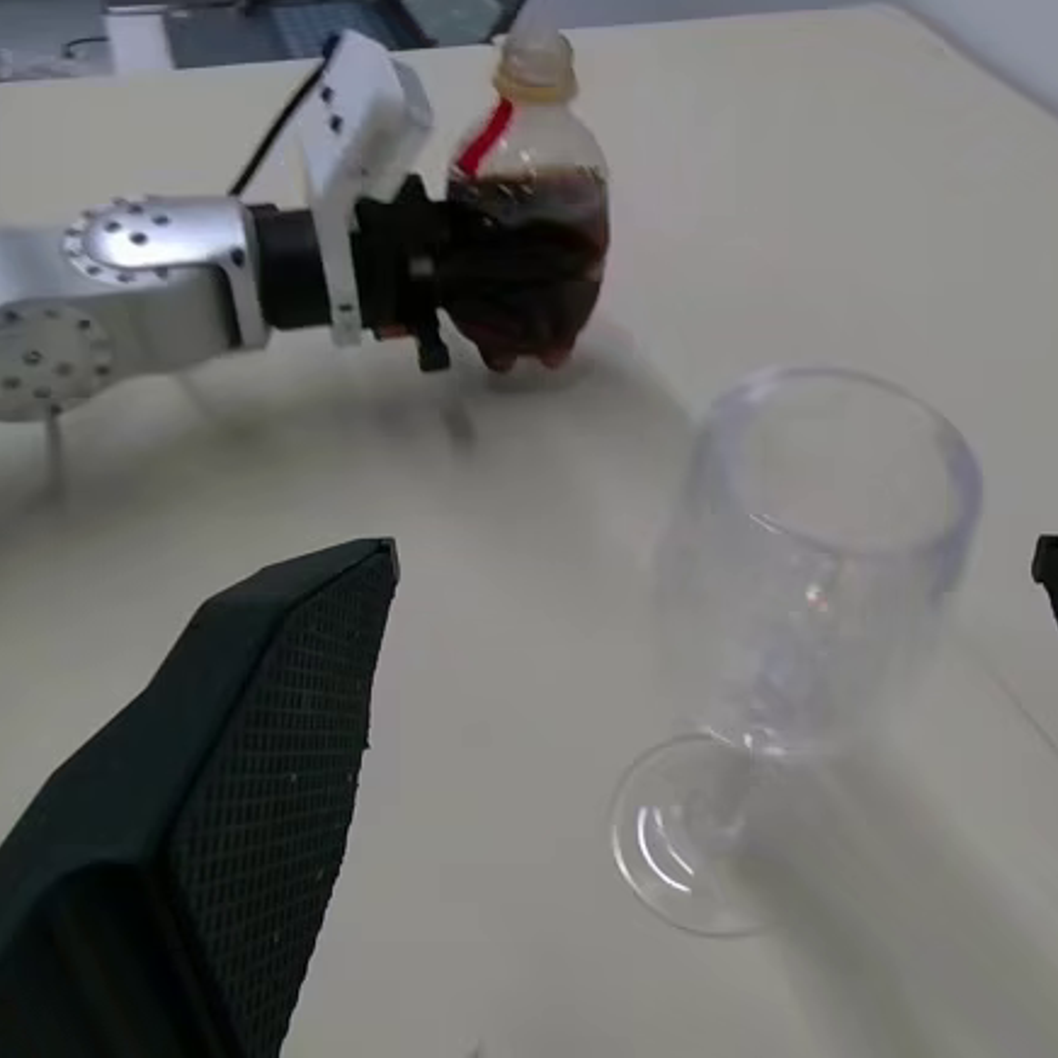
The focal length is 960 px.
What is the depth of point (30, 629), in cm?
35.5
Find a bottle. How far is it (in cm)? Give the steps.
Location: (527, 166)
Edges: (450, 198), (607, 198)
Span in pixels = 607 - 450 = 157 px
Actual span ≈ 7.0 cm
Distance = focal length × actual span / span in pixels = 960 × 7.0 / 157 = 42.8 cm
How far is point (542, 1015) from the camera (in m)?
0.28
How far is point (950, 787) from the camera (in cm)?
35.5
